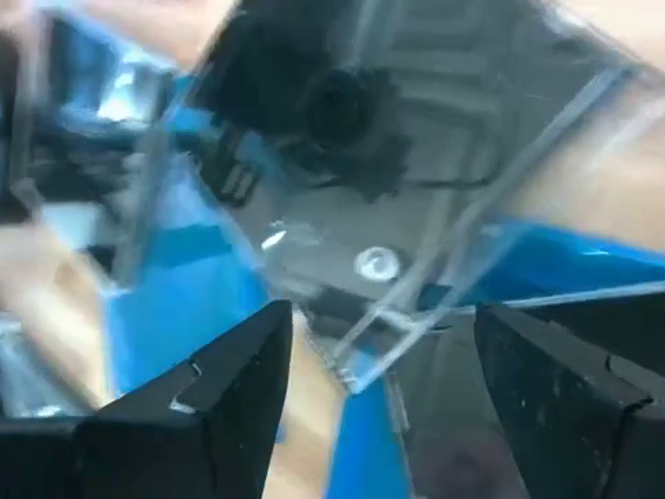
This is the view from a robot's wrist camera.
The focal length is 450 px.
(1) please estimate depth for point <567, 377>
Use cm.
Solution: 7.2
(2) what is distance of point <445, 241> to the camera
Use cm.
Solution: 14.2
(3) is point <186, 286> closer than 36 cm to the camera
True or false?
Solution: true
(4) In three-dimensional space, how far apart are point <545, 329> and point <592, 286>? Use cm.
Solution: 4.7
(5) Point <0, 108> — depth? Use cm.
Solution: 31.1
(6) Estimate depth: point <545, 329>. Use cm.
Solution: 8.7
